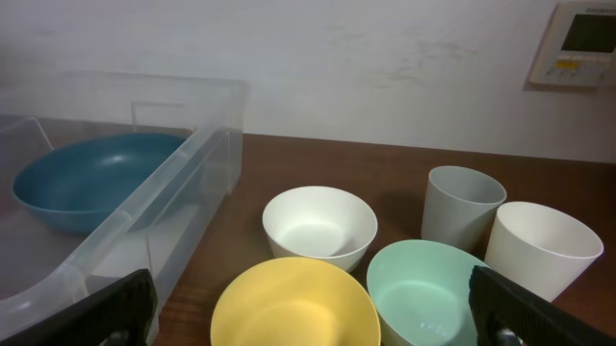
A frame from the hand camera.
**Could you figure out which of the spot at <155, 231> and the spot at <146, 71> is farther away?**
spot at <146, 71>

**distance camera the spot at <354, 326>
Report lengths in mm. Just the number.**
249

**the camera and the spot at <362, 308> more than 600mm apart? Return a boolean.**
false

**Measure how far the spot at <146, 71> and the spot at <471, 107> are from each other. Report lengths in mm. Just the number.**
608

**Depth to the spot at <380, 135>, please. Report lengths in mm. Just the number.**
607

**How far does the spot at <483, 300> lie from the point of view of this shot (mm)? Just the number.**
87

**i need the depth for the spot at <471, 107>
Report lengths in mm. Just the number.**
563

